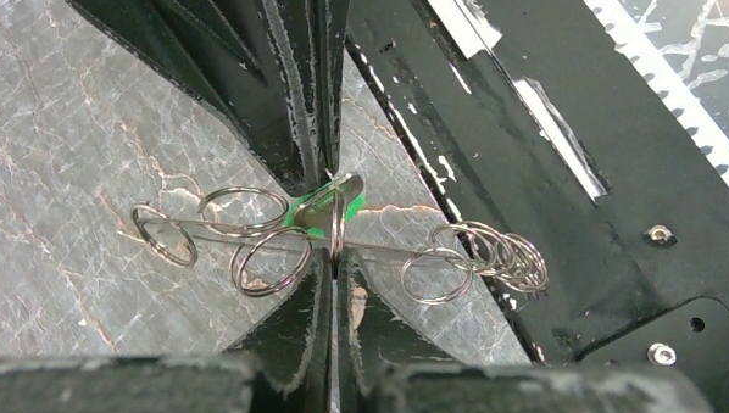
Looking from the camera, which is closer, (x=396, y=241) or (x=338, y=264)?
(x=338, y=264)

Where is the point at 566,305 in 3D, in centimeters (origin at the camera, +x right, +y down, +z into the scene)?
(9.5, 4.6, 25.2)

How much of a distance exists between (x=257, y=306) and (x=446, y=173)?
0.402 ft

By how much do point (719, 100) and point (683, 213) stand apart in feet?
0.191

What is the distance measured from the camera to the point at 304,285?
0.117 metres

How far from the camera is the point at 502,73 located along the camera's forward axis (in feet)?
0.912

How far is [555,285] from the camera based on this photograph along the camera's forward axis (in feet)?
0.834

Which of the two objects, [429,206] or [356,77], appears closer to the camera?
[429,206]

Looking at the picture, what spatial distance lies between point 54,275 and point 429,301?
22.4cm

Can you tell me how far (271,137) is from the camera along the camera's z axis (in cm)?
13.0

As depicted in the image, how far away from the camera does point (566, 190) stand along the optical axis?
260mm

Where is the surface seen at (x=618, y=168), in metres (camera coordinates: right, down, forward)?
(0.121, -0.018, 0.256)

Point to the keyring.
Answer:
(437, 277)

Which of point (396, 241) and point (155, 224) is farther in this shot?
point (155, 224)

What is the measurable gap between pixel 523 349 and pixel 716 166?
0.123 metres

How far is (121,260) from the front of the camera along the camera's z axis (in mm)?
303

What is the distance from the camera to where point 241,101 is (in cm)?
12.7

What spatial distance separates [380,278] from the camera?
0.272 m
